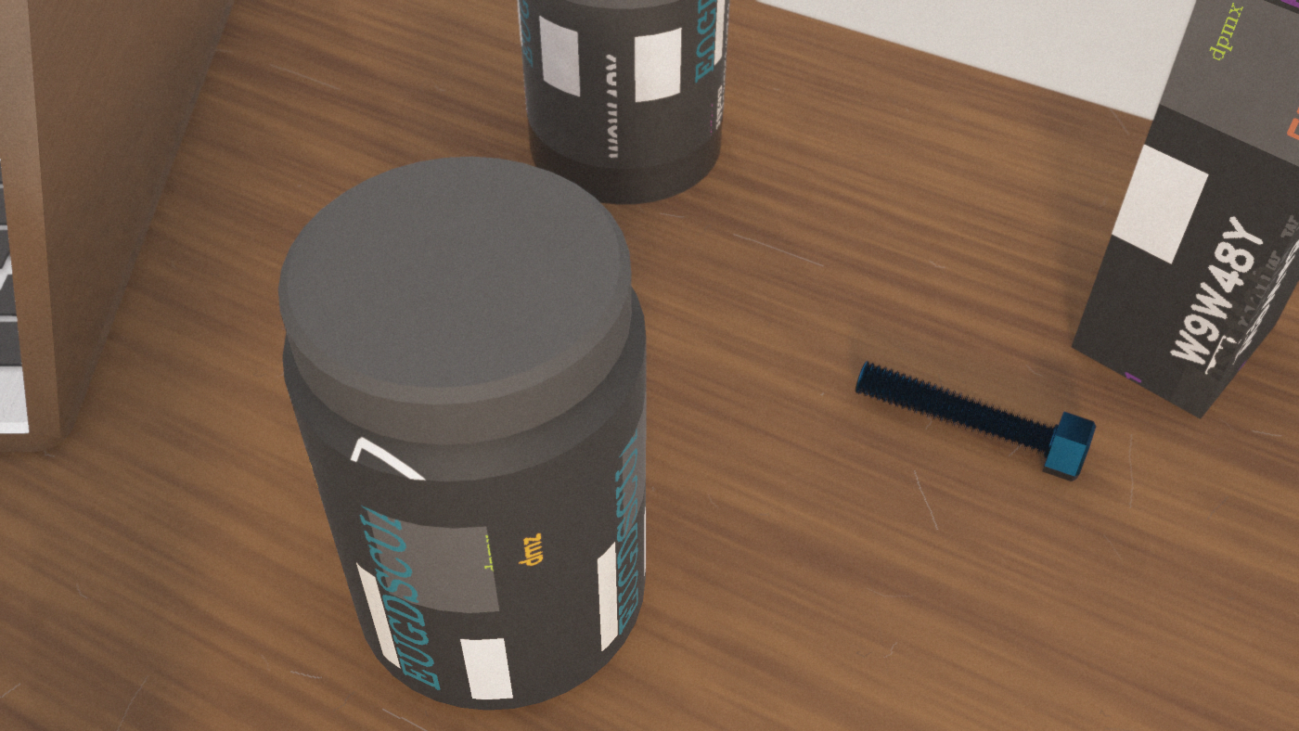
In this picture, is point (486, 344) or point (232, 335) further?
point (232, 335)

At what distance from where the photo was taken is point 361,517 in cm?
25.3

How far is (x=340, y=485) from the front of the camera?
9.83 inches

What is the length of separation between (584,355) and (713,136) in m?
0.21

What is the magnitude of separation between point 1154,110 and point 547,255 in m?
1.63

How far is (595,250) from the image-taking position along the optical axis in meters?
0.25

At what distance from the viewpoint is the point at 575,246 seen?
247 millimetres

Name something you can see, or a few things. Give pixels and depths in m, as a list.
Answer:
- bolt [931, 401]: 0.356 m

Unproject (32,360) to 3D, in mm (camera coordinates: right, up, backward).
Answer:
(-153, 1, -327)

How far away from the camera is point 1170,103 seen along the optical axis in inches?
12.42

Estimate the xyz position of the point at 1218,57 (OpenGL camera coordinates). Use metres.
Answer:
(0.130, 0.070, -0.300)

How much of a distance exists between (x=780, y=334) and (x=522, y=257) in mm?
155

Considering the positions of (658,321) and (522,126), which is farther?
(522,126)

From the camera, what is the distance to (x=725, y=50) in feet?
1.34

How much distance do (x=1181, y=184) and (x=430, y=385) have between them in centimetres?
20.3

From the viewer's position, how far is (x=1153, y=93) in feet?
5.65

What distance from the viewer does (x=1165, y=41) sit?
1.80 meters

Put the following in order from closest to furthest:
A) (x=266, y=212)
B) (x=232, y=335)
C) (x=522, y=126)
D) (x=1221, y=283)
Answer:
(x=1221, y=283) → (x=232, y=335) → (x=266, y=212) → (x=522, y=126)
